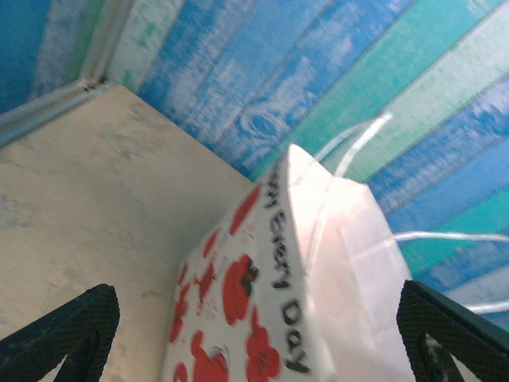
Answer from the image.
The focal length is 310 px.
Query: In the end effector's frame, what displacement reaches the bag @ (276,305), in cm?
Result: 1.3 to the right; 9.0 down; 8.0 forward
